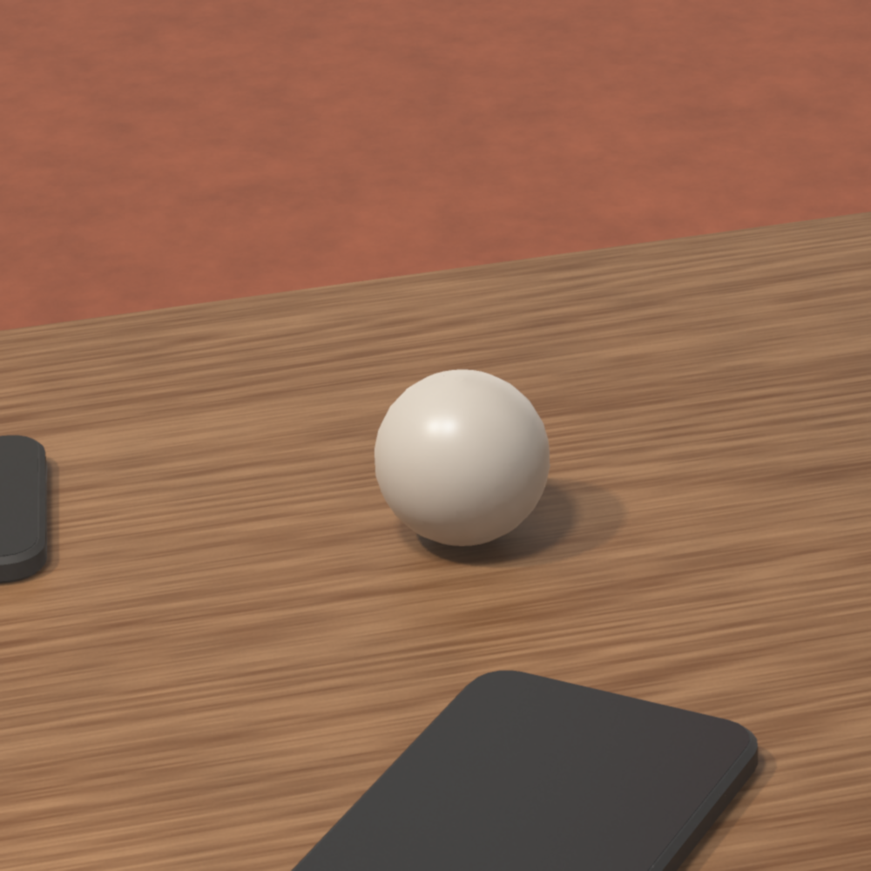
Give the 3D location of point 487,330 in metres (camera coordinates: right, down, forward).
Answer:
(0.016, -0.032, 1.074)

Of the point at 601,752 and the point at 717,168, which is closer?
the point at 601,752

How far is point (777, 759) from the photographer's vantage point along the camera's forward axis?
0.86 meters

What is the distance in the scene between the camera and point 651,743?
85.0cm

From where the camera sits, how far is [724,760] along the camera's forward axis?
0.84m

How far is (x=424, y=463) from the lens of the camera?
3.050 feet

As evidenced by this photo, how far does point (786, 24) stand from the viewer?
3.85 meters

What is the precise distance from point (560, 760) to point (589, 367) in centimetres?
22.6

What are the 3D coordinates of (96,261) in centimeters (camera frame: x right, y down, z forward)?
(-32.3, -16.5, 337.4)

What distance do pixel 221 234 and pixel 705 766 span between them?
8.549 feet

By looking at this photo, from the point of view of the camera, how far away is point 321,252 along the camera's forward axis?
3371 mm

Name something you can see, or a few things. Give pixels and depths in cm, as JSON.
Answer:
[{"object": "ball", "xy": [462, 457], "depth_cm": 92.8}]

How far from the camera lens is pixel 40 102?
374.1cm

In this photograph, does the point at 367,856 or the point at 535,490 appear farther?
the point at 535,490

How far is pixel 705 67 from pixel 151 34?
0.62 metres

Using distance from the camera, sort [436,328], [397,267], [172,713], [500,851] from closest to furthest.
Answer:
[500,851] → [172,713] → [436,328] → [397,267]

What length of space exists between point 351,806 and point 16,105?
9.725 feet

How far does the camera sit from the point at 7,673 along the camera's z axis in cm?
90.8
